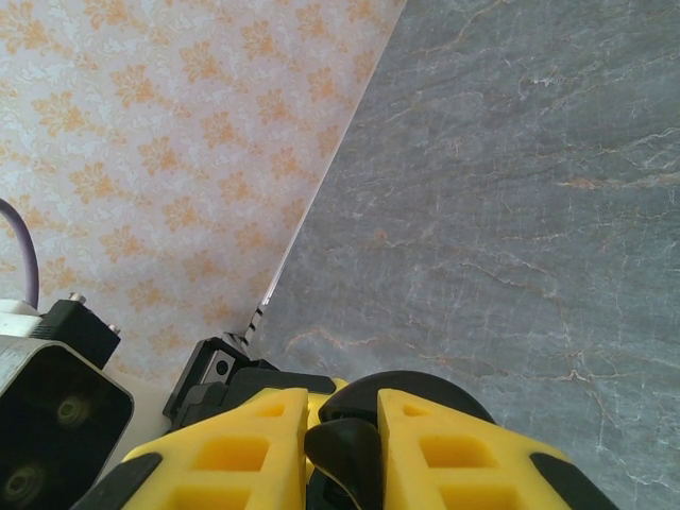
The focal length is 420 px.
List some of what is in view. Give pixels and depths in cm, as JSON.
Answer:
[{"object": "black earbud", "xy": [345, 452], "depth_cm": 8.9}]

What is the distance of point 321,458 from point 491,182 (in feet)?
1.29

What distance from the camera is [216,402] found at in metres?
0.14

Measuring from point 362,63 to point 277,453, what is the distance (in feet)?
2.44

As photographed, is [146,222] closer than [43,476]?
No

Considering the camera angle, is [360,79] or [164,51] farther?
[360,79]

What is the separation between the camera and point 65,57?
1.637ft

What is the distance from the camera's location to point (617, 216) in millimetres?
335

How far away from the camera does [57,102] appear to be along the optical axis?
1.674ft

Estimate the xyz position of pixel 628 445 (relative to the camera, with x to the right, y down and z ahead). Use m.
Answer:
(0.200, 0.136, 0.289)

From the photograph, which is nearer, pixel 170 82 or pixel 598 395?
pixel 598 395

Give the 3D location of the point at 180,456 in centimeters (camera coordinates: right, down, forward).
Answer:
(-2.5, 3.1, 6.3)

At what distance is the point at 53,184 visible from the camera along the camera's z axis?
1.766ft

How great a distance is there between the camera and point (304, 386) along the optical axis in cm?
13.5

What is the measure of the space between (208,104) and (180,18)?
11.3cm

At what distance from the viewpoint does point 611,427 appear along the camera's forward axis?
29.9 cm

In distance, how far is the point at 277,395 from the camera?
0.277 ft

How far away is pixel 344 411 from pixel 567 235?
0.33 metres
